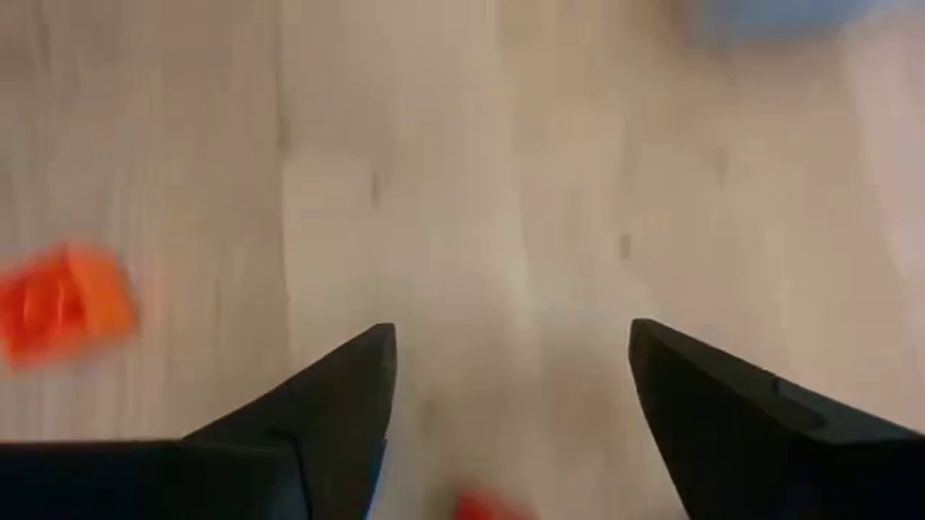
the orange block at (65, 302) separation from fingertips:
0.155 m.
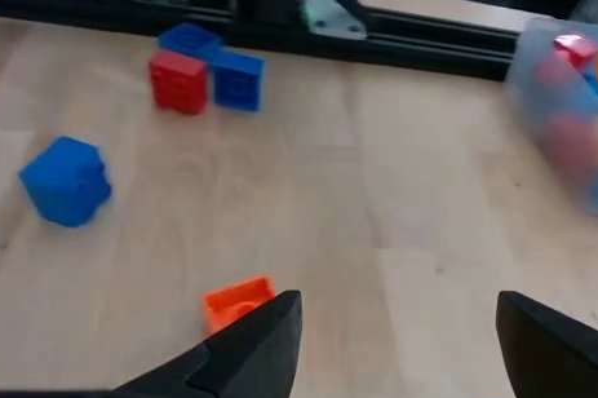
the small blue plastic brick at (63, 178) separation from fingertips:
0.180 m.
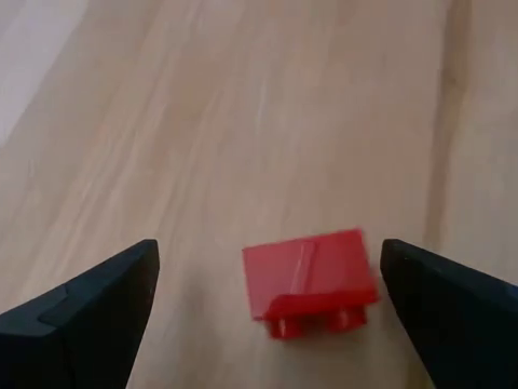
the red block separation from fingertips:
0.019 m.
